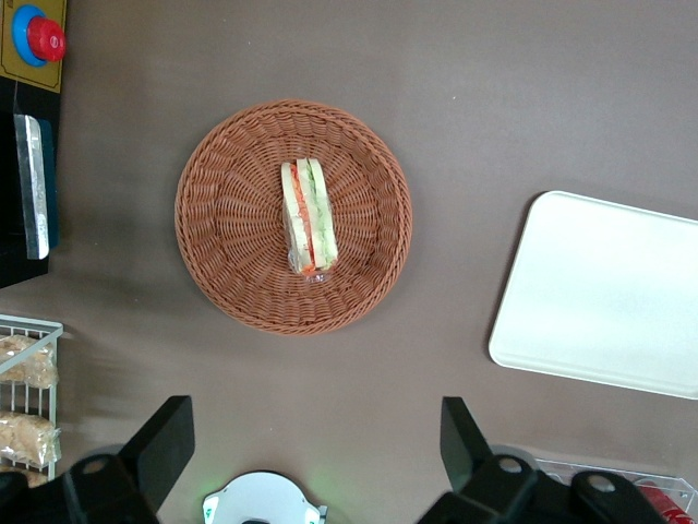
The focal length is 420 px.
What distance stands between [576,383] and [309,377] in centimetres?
41.5

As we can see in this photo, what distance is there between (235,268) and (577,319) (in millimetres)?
505

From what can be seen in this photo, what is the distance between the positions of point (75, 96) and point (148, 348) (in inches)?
13.83

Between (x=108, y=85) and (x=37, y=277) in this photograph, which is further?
(x=37, y=277)

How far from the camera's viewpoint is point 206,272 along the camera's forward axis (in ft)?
1.822

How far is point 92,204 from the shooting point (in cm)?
56.7

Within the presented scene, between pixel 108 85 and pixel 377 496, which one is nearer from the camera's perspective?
pixel 108 85

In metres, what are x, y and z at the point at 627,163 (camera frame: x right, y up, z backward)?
(0.377, 0.143, -0.575)

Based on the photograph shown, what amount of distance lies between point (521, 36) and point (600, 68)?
11.3 cm

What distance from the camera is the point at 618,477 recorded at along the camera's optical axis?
9.7 cm

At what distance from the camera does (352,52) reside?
1.746 ft

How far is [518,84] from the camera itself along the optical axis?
0.547 meters

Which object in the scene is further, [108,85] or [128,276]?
[128,276]

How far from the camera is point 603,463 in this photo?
27.26 inches

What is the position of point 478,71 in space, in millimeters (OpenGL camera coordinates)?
(162, 252, -541)

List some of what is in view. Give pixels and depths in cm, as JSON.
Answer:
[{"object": "sandwich", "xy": [308, 213], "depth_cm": 49.8}, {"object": "basket", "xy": [217, 217], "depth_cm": 57.1}, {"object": "tray", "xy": [601, 289], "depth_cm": 61.7}]

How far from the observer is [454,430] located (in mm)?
125

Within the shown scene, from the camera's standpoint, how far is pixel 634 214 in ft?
1.939
